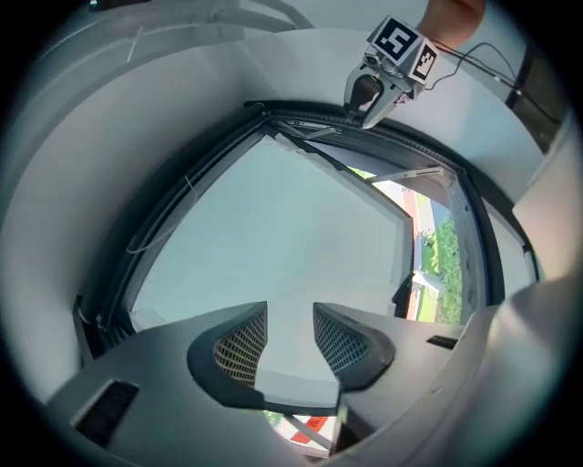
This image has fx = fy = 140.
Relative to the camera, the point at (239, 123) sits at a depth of 36 centimeters.
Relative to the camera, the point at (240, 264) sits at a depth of 33 centimeters.
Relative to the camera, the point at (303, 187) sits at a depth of 46 centimeters.
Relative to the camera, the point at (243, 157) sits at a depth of 44 centimeters.
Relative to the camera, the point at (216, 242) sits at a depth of 33 centimeters.
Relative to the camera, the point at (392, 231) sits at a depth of 51 centimeters.
